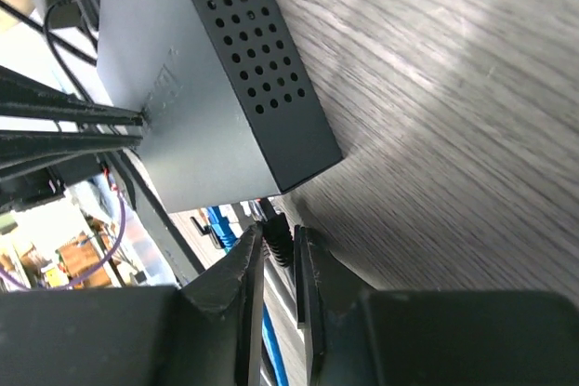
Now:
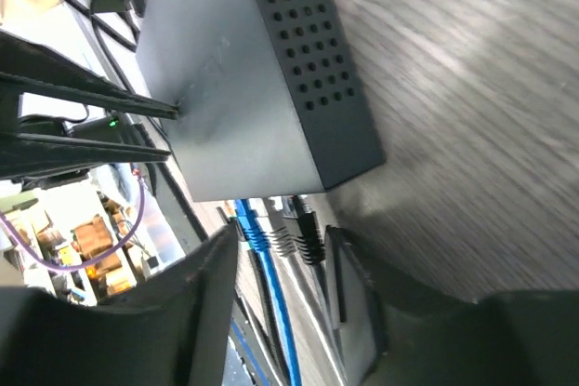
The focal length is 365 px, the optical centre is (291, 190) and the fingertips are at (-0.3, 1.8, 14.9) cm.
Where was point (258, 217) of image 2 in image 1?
[230, 223]
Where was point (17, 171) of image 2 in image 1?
out of view
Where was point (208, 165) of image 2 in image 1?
[175, 174]
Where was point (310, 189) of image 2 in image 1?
[268, 192]
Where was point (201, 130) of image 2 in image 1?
[165, 140]
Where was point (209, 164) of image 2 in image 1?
[176, 173]
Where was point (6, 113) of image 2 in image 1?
out of view
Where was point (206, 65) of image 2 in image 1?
[161, 76]
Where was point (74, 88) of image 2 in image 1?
[25, 104]
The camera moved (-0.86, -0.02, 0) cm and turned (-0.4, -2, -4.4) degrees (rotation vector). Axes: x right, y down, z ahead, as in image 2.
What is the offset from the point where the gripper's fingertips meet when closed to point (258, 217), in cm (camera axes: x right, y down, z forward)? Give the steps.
Same point in image 1: (230, 223)
Lens distortion: small
Without the rotation = (230, 223) rotated by (0.4, 2, 4.4) degrees = (241, 216)
Disparity in x = 241 - 258 = -17 px
Pixels from centre = 241 - 291 = -50 px
Depth = (focal length * move right - pixels from centre * move ahead) / disparity = (365 * (-0.86) - (-50) * 0) / (-17) = (-313.9 - 0) / (-17) = -313.9 / (-17) = 18.5 cm
Right of the camera = (x - centre x) * depth / focal length = (258 - 291) * 18.5 / 365 = -1.7 cm
Down from the camera = (y - centre y) * depth / focal length = (217 - 190) * 18.5 / 365 = 1.4 cm
Offset = (right, down, depth) - fingertips = (-1.7, 1.4, 18.5) - (-0.3, 1.8, 14.9) = (-1.4, -0.4, 3.6) cm
Would the fingertips close on that exact spot? no
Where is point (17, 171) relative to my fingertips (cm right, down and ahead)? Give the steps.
Same point in image 1: out of view, so can't triangulate
Depth by eye ≈ 14.8 cm
Right of the camera ≈ -11.3 cm
Down from the camera ≈ -0.8 cm
Offset = (right, down, depth) - fingertips = (-11.3, -0.8, 14.8) - (-0.3, 1.8, 14.9) = (-11.0, -2.6, -0.1) cm
Would the fingertips close on that exact spot? no
